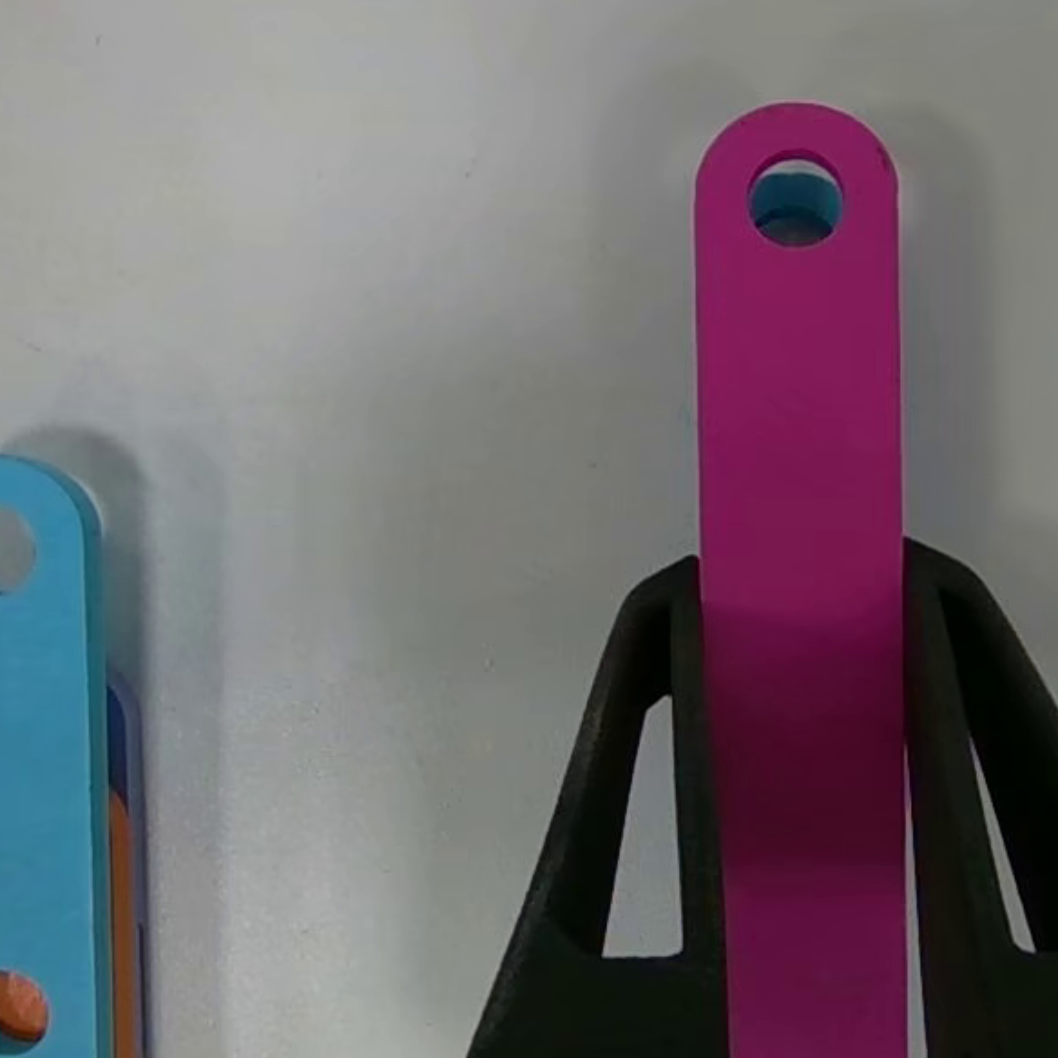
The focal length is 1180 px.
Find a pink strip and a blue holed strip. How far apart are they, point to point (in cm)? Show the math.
Pink strip: at (798, 305), depth ~ 11.3 cm
Blue holed strip: at (9, 730), depth ~ 12.3 cm
Offset across the image ~ 9.2 cm
Depth offset = 12.3 - 11.3 = 1.0 cm
Total distance = sqrt(offset across the image**2 + depth offset**2) = sqrt(9.2**2 + 1.0**2) = 9.3 cm
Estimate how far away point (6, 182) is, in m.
0.131
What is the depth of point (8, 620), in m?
0.122
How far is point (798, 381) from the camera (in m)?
0.114
